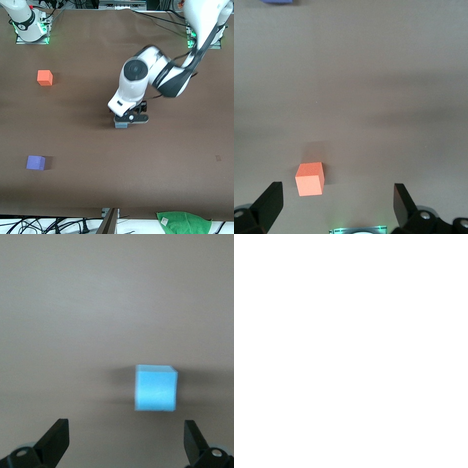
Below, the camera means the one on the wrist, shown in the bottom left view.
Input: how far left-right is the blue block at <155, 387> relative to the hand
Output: 3 cm to the right
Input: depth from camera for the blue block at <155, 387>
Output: 28 cm
